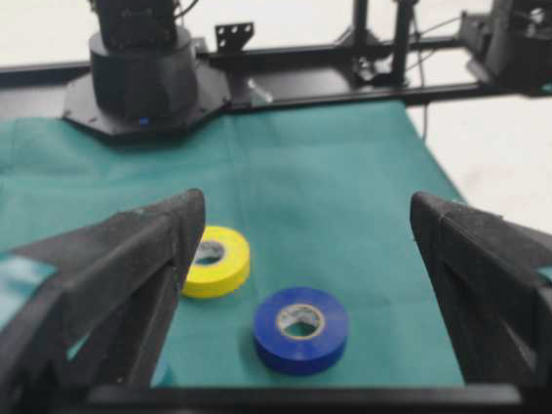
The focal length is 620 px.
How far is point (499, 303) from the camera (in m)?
0.108
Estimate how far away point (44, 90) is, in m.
0.856
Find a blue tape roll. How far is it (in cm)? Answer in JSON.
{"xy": [306, 354], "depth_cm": 47.0}
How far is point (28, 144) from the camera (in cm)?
71.7
